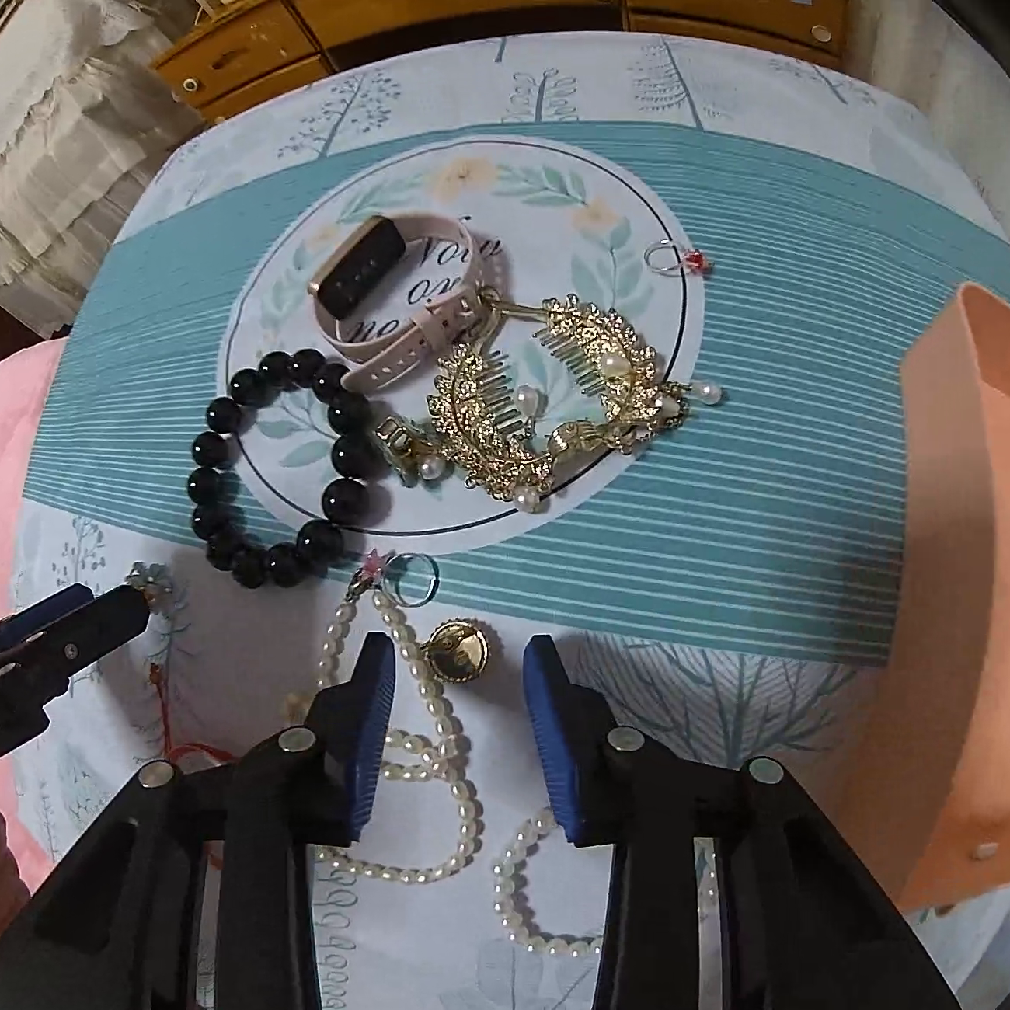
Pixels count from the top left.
- How wide does the gold round earring measure?
- About 1.9 cm
- Please estimate how far the pink watch at (388, 295) lies from the gold round earring at (459, 651).
- About 13.7 cm
- Estimate depth: the pink watch.
- About 17.2 cm
